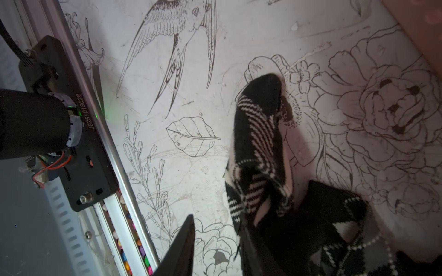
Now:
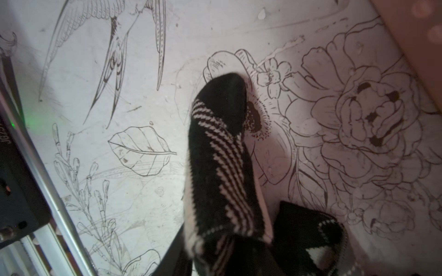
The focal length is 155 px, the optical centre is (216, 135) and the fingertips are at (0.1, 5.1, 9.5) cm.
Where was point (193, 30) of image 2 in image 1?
[238, 41]
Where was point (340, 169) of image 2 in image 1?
[364, 154]
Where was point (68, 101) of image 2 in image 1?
[137, 97]
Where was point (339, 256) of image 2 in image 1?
[364, 226]
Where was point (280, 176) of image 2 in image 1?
[309, 159]
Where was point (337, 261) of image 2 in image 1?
[362, 231]
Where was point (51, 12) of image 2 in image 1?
[130, 32]
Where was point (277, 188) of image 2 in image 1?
[306, 169]
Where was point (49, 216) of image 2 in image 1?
[117, 187]
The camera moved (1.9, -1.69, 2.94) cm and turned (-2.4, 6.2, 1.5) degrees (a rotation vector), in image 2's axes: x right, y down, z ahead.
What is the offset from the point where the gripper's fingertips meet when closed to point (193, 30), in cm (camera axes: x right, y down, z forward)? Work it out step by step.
Match in image 1: (238, 41)
Lens distortion: small
Without the rotation = (238, 41) rotated by (2.4, -6.2, -1.5) degrees = (219, 32)
Shift in x = 219 - 193 = 26 px
Pixels from centre = 219 - 216 = 3 px
Depth = (focal length * move right - pixels from centre * move ahead) / shift = (155 * 1.9 - 3 * 2.94) / 26 = (294.5 - 8.82) / 26 = 285.68 / 26 = 11.0 cm
Right of the camera: about -1.6 cm
Down from the camera: about -6.9 cm
From the fingertips = (right, down, depth) - fingertips = (-1.6, -6.9, 11.0) - (0.1, 5.1, 9.5) = (-1.7, -12.0, 1.5) cm
Between the fingers? no
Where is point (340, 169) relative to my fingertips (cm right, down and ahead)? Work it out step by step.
Match in image 1: (364, 154)
Lens distortion: small
Without the rotation = (364, 154) rotated by (2.4, -6.2, -1.5) degrees = (335, 143)
Shift in y = 143 - 169 = -26 px
Pixels from centre = 143 - 135 = 8 px
Depth = (focal length * move down - pixels from centre * move ahead) / shift = (155 * (-1.69) - 8 * 2.94) / (-26) = (-261.95 - 23.52) / (-26) = -285.47 / (-26) = 11.0 cm
Right of the camera = (x - centre x) * depth / focal length = (340 - 216) * 11.0 / 155 = 8.8 cm
Down from the camera = (y - centre y) * depth / focal length = (169 - 135) * 11.0 / 155 = 2.4 cm
From the fingertips = (right, down, depth) - fingertips = (8.8, 2.4, 11.0) - (0.1, 5.1, 9.5) = (8.7, -2.7, 1.5) cm
Between the fingers? no
